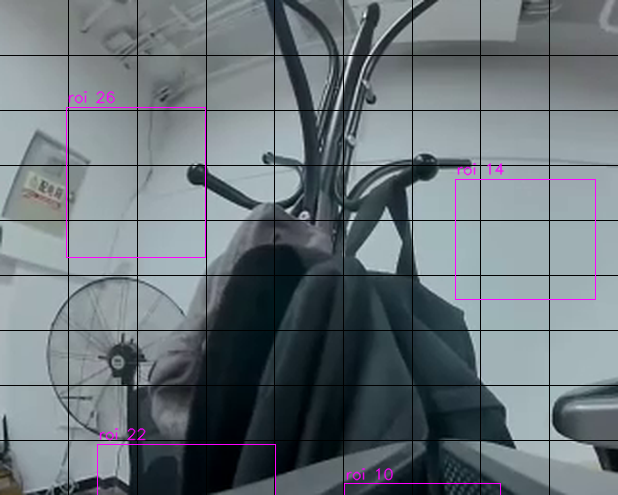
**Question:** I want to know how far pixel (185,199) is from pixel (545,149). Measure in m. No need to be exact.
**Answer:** 2.2

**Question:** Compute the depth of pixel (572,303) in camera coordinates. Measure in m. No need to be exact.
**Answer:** 0.8

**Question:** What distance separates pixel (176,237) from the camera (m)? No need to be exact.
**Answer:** 2.0

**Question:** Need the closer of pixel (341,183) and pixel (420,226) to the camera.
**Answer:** pixel (341,183)

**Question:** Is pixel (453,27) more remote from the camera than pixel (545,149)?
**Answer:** yes

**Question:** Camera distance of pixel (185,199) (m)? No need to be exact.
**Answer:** 2.1

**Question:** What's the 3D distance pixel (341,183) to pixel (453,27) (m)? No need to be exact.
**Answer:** 1.6

